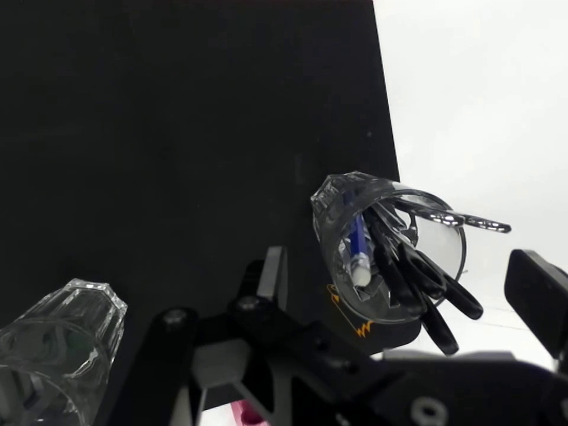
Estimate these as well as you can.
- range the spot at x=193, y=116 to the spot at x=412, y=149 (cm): 17.8
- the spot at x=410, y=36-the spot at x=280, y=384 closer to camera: spot at x=280, y=384
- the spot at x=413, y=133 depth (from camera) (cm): 35.1
